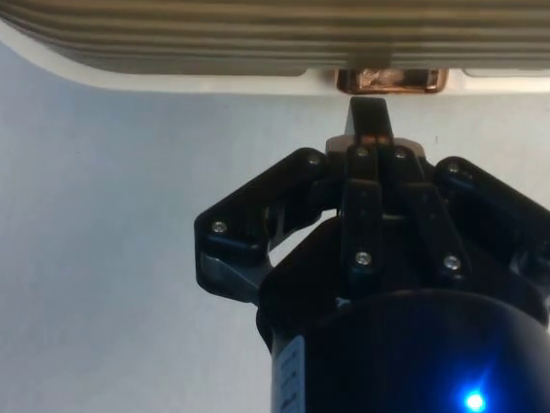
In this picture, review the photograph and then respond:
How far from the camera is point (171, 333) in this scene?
0.48m

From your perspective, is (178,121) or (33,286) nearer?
(178,121)

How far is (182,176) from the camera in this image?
16.63 inches

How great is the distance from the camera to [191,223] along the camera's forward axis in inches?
17.22

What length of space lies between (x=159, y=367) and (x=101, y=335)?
2.14 inches

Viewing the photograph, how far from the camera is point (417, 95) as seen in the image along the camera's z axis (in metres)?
0.40

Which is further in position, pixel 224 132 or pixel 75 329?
pixel 75 329

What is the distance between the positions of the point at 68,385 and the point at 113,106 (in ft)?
0.81

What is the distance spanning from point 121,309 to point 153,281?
37mm

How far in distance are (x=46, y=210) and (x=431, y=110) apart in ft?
0.93

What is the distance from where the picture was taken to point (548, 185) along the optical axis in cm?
42.5

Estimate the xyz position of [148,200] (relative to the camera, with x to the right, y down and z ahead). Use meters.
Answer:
(-0.092, -0.005, 0.430)

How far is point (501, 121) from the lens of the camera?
406 millimetres

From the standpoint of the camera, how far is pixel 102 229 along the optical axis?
0.44m

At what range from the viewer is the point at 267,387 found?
50.2 cm

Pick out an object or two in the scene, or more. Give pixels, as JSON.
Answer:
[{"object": "small copper-coloured handle", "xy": [389, 79]}]

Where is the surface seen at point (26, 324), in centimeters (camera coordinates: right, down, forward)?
(-19.6, 9.4, 47.3)
